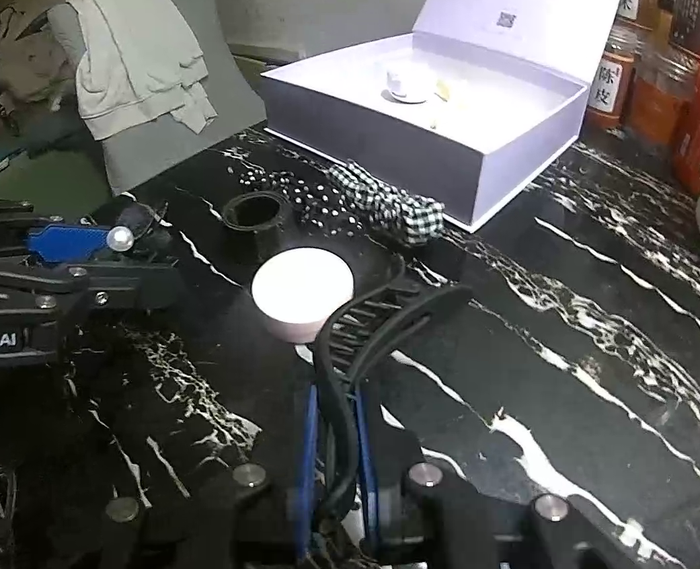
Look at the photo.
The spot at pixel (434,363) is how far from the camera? Along the camera's viewing axis, the spot at pixel (434,363) is 7.7 in out.
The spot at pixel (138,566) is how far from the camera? Along the camera's viewing axis, the spot at pixel (138,566) is 2.1 in out.
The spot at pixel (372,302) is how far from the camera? Along the camera's viewing axis, the spot at pixel (372,302) is 6.3 in out.
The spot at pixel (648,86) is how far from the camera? Along the camera's viewing axis, the spot at pixel (648,86) is 12.6 in out.
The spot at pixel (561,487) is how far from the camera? Along the camera's viewing axis, the spot at pixel (561,487) is 5.8 in out.
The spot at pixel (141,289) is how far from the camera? Along the camera's viewing axis, the spot at pixel (141,289) is 5.7 in out.
